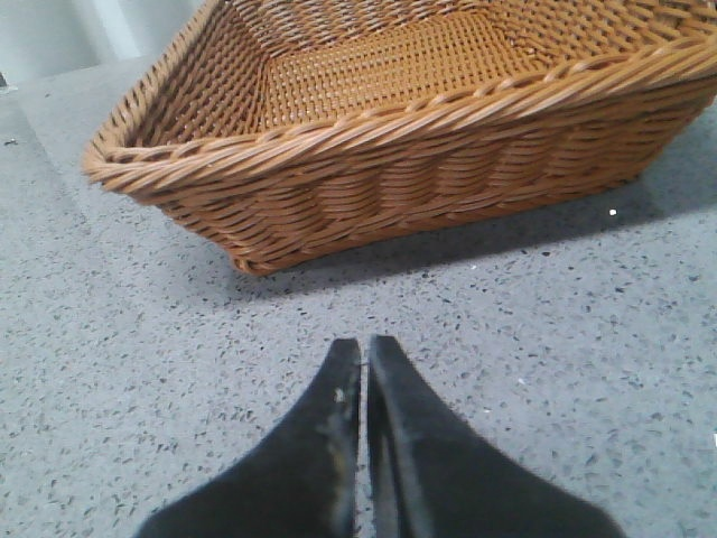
**What distance separates point (651, 246) from the camera?
A) 28 cm
B) 19 cm**
B

**Depth of point (369, 142) from the viewer?
A) 4 cm
B) 34 cm
C) 9 cm
D) 17 cm**
D

**Distance, point (95, 309) to point (557, 154)?
A) 74 cm
B) 9 cm
C) 19 cm
D) 37 cm**
C

**For the log: distance between point (496, 508) and point (651, 246)?
A) 17 cm
B) 25 cm
C) 37 cm**
A

**Between point (369, 142) and point (149, 175), how far is it?
A) 12 cm
B) 7 cm
C) 20 cm**
B

**What is the distance between the camera and point (557, 154)?
A) 13 cm
B) 8 cm
C) 29 cm
D) 19 cm**
D

